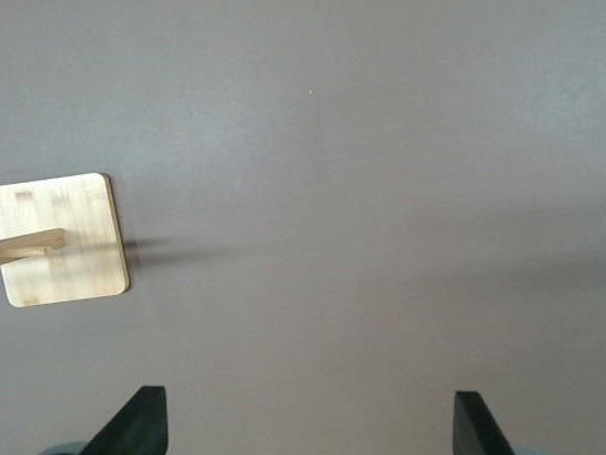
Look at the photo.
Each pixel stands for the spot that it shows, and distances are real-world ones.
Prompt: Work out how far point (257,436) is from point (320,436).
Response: Approx. 8.7 cm.

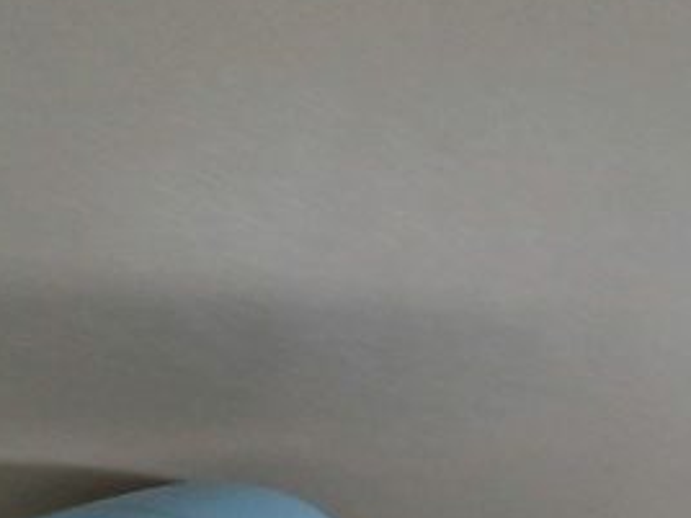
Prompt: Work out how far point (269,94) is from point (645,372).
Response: Approx. 15.0 cm.

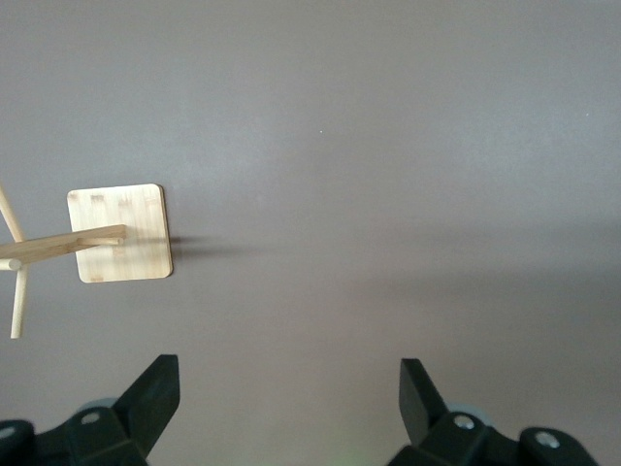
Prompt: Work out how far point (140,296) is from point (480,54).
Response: Approx. 69.8 cm.

